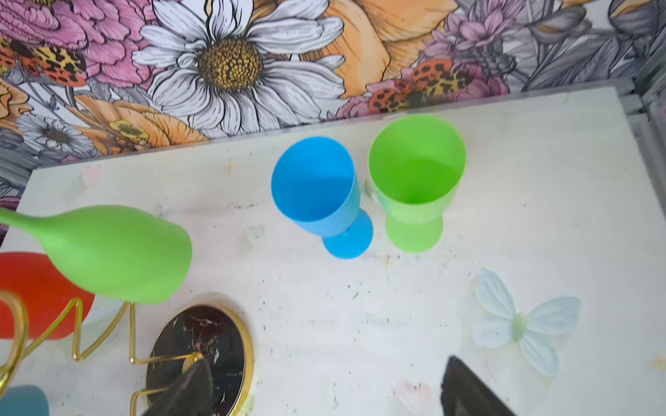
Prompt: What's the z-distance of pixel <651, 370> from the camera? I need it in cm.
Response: About 29.7 cm from the camera.

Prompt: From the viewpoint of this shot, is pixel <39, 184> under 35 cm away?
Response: nope

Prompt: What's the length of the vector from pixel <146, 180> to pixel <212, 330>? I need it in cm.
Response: About 32.3 cm apart.

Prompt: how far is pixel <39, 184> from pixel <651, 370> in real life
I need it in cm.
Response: Around 104.0 cm, point to point.

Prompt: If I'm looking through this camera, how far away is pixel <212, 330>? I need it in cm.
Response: About 39.8 cm from the camera.

